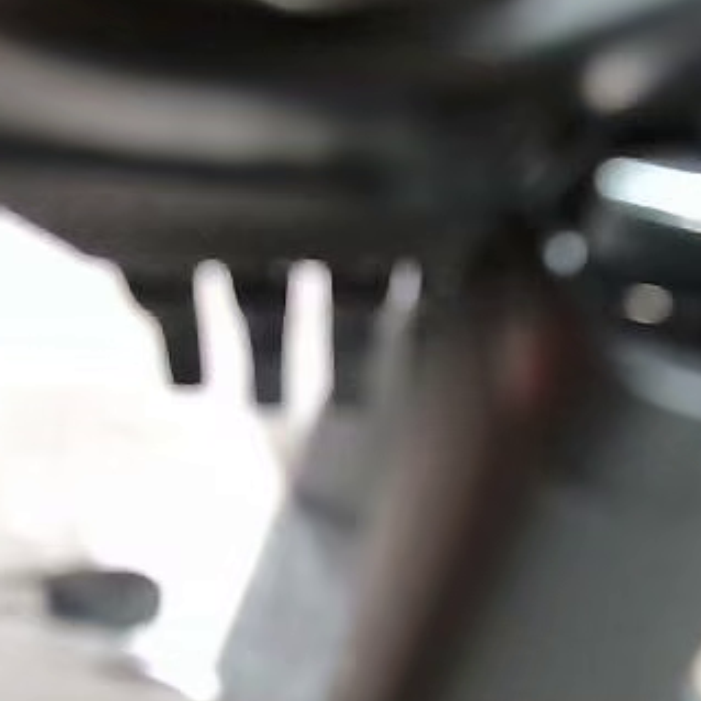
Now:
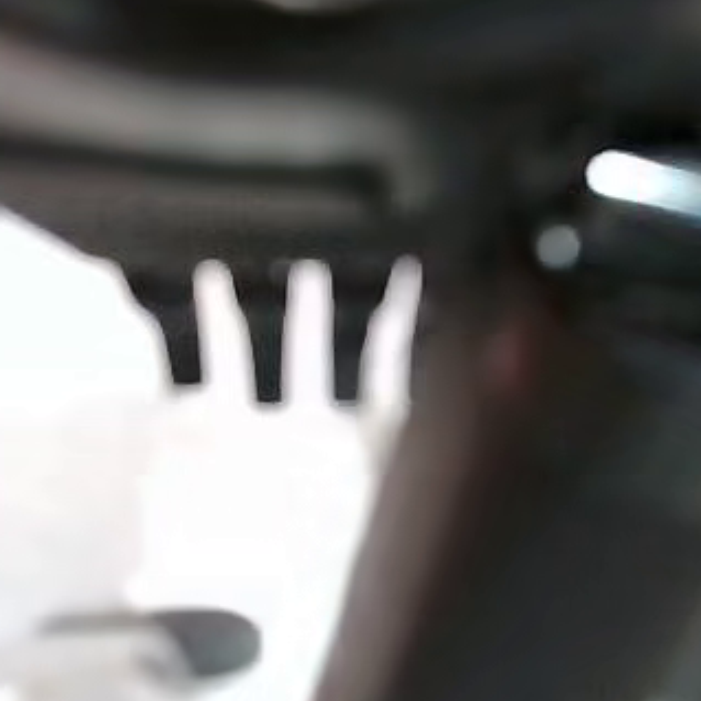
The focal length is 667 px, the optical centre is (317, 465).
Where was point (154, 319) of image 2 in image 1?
on the gripper
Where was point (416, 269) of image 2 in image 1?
on the gripper
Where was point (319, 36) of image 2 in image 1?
on the gripper
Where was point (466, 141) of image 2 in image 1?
on the gripper
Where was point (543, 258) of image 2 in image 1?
on the gripper
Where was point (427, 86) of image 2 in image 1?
on the gripper
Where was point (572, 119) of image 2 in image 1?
on the gripper
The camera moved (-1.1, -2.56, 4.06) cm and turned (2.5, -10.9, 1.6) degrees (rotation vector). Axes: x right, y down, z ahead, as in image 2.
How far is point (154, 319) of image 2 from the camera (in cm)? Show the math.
Match in image 1: it moves with the camera, so can't triangulate
Depth ≈ 13.3 cm
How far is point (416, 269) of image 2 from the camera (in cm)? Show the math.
Match in image 1: it moves with the camera, so can't triangulate
Depth ≈ 6.4 cm
